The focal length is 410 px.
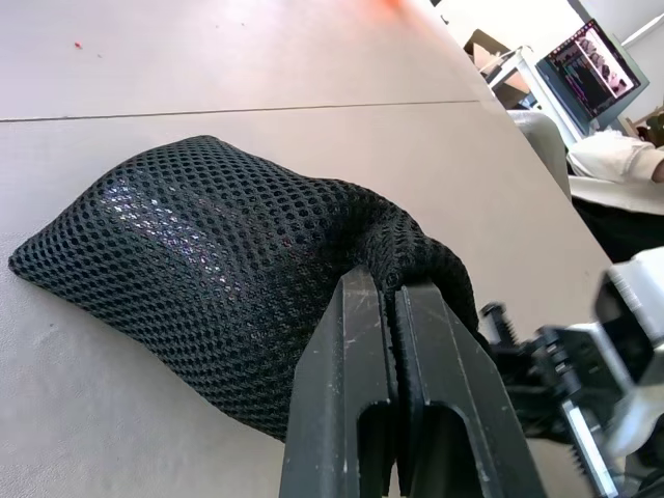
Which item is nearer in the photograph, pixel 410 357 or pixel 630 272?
pixel 410 357

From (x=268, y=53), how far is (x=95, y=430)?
11.06 inches

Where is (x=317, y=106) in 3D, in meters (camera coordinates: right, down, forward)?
(-0.011, -0.114, 0.324)

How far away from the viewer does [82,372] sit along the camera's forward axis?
0.148m

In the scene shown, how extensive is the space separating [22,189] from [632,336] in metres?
0.247

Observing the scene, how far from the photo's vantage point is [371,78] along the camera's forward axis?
0.409 meters

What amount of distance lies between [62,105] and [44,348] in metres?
0.115

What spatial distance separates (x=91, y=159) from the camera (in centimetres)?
18.6

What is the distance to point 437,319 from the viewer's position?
70 millimetres

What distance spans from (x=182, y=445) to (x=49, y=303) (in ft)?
0.242

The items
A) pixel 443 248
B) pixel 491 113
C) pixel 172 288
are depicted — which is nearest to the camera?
pixel 443 248

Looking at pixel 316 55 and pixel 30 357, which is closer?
pixel 30 357

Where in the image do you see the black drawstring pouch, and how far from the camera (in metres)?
[208,281], 0.120 metres

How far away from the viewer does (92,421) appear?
143 mm

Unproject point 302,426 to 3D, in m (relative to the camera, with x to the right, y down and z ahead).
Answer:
(-0.004, 0.025, 0.057)

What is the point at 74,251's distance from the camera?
137 mm

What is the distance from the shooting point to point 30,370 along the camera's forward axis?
140 mm

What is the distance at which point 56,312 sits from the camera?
154mm
